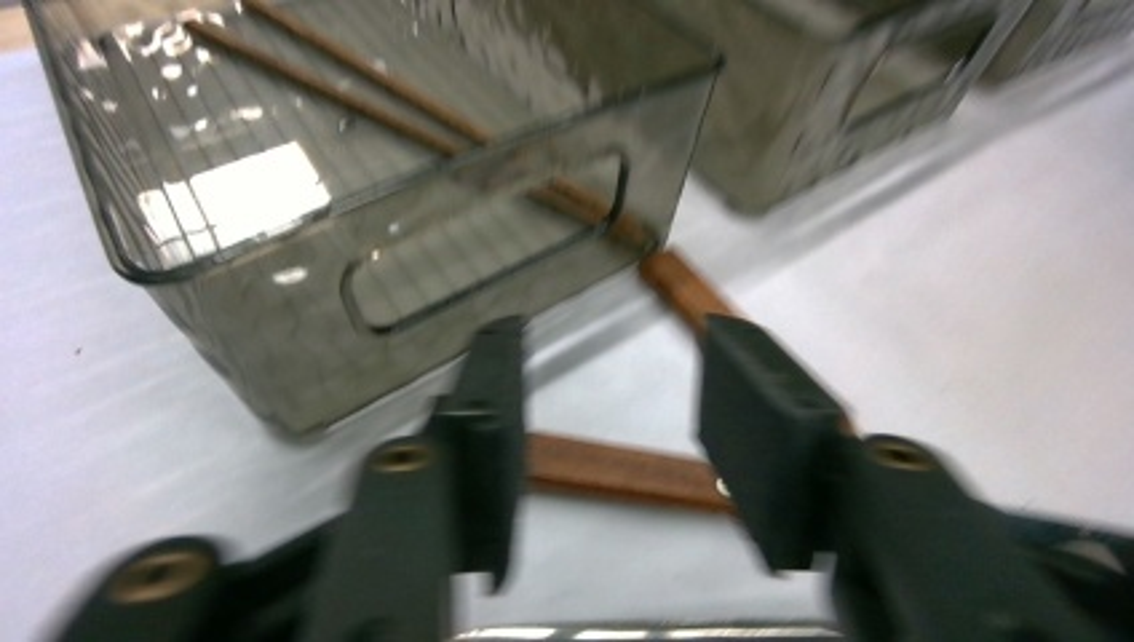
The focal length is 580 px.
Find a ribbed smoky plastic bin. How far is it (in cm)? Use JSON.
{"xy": [332, 231], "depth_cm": 12.0}
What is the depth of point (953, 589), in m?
0.048
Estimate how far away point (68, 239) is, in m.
0.208
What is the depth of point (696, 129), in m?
0.173
